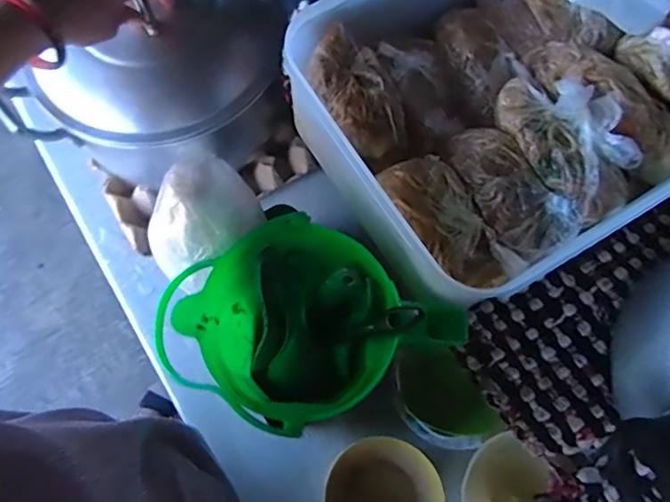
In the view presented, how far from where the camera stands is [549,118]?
440mm

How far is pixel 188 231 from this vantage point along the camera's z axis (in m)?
0.407

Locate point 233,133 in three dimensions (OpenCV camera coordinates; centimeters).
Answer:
(-11.8, -13.7, 61.7)

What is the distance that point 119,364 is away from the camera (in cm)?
129.7

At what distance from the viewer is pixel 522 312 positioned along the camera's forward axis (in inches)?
18.75

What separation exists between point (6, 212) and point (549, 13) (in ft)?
4.767

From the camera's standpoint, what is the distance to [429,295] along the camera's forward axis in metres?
0.399

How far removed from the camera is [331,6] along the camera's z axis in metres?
0.443

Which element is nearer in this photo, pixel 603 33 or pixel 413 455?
pixel 603 33

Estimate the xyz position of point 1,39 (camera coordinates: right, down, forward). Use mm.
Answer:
(-245, -155, 379)

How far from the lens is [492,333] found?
0.472 m

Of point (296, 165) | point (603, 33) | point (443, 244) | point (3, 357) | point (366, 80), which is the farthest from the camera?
point (3, 357)

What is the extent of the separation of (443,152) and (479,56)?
0.376ft

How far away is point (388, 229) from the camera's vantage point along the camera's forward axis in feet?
1.365

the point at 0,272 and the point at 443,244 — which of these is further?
the point at 0,272

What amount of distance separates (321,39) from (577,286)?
0.311m

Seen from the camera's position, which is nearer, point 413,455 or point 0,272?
point 413,455

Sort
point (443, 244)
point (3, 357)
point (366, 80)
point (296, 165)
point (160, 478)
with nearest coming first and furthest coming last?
point (160, 478), point (443, 244), point (366, 80), point (296, 165), point (3, 357)

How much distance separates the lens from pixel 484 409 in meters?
0.560

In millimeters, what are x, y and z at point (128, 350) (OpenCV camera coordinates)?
(-518, 250, 1309)

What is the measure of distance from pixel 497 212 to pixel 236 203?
0.679 ft

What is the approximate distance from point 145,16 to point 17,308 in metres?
1.122

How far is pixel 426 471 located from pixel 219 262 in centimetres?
30.7
